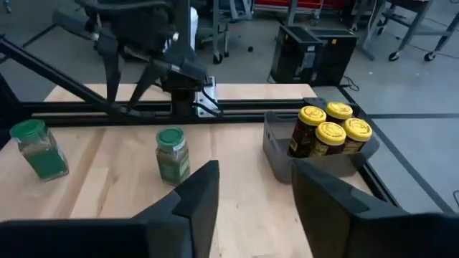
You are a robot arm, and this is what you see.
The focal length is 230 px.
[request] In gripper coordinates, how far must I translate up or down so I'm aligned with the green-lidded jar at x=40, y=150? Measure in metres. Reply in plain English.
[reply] The up/down move of the end effector in its own frame that lines it up with the green-lidded jar at x=40, y=150 is 0.108 metres down.
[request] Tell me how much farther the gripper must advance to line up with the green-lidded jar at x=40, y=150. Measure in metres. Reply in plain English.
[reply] The forward distance from the fingertips along the gripper's pointing direction to the green-lidded jar at x=40, y=150 is 0.240 metres.
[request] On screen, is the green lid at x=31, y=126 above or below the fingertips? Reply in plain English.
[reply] The green lid at x=31, y=126 appears above the fingertips in the image.
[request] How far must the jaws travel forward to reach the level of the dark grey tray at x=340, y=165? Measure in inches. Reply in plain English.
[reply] The forward offset of the dark grey tray at x=340, y=165 from the gripper's fingertips along the gripper's pointing direction is 11.2 inches.
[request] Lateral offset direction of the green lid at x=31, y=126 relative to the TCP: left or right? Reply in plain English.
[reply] With respect to the fingers, the green lid at x=31, y=126 is located on the left.
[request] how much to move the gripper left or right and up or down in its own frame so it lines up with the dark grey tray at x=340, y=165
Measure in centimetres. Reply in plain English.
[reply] The in-plane displacement from the gripper axis to the dark grey tray at x=340, y=165 amounts to 19.1 centimetres right and 15.8 centimetres down.
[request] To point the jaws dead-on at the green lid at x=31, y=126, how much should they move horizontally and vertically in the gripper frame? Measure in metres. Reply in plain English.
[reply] Aligning the claw with the green lid at x=31, y=126 in the gripper frame takes 0.327 metres left and 0.069 metres down.
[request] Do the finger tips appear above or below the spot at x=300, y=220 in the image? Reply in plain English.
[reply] The finger tips appear above the spot at x=300, y=220 in the image.
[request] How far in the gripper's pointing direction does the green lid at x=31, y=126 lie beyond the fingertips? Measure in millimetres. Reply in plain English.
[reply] The approach depth from the fingertips to the green lid at x=31, y=126 is about 246 millimetres.
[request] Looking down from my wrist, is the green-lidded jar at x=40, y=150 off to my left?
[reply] yes
